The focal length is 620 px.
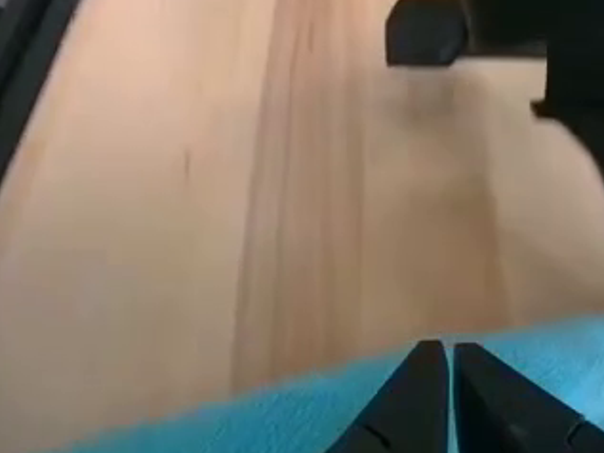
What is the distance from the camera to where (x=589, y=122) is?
0.503ft

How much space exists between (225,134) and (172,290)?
5.6 cm

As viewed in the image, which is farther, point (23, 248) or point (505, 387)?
point (23, 248)

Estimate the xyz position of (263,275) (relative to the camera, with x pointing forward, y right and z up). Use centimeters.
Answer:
(17.0, -1.0, -1.3)

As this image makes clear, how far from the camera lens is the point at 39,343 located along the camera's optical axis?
154 millimetres

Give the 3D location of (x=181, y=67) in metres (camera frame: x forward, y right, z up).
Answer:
(0.211, -0.037, 0.051)

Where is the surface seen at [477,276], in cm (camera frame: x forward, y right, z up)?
(17.6, 5.1, -1.5)

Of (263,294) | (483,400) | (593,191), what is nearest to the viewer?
(483,400)

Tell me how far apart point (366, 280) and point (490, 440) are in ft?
0.321

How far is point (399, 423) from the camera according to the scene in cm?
7.2

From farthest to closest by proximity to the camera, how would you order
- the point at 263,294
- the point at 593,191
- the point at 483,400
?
the point at 593,191
the point at 263,294
the point at 483,400

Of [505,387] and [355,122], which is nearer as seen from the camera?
[505,387]

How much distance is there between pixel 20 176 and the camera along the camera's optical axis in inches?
7.13

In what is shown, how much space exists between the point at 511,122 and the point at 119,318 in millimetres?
144

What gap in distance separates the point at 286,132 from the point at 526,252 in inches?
3.31

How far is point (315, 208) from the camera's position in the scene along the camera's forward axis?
0.185 meters

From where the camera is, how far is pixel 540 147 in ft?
0.688

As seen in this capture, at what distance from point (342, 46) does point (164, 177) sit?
3.33 inches

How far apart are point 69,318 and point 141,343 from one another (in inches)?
0.72

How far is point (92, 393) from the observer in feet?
0.488

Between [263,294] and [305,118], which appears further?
[305,118]

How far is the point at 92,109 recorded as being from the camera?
197mm

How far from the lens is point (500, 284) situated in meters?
0.175
